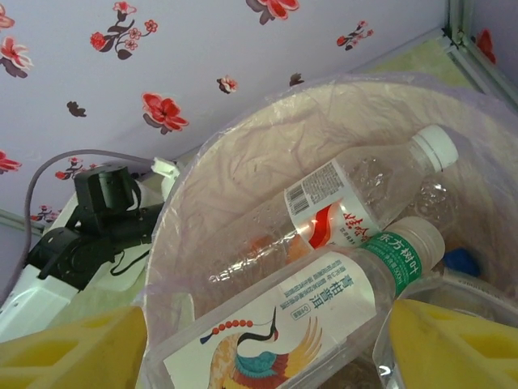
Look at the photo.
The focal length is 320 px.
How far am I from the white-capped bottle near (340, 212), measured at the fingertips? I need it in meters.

around 0.139 metres

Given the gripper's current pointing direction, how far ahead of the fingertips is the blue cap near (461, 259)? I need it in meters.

around 0.139 metres

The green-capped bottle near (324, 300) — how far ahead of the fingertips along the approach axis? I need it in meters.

around 0.065 metres

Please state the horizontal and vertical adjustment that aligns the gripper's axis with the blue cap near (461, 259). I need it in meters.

right by 0.161 metres, then down by 0.082 metres

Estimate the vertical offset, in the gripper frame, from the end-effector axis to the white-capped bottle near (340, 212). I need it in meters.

down by 0.031 metres

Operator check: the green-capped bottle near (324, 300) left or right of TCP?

right

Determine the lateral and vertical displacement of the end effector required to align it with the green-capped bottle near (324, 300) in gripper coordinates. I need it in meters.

right by 0.033 metres, then down by 0.054 metres

